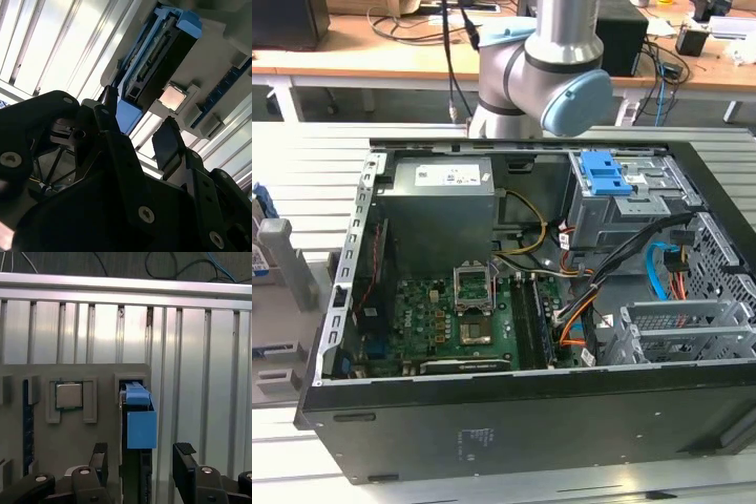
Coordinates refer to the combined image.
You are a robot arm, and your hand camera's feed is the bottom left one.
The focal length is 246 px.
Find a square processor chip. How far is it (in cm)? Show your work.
Position in the image: (69, 395)
Opposite edges: (68, 382), (69, 408)
Span in the image = sqrt((69 - 68)**2 + (408 - 382)**2) = 26 px
Actual span ~ 3.3 cm
Depth = focal length * actual span / span in the image = 246 * 3.3 / 26 = 31.2 cm
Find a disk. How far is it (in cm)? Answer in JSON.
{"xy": [136, 420], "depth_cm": 17.3}
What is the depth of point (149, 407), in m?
0.179
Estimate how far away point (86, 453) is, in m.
0.320
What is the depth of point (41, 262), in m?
1.183
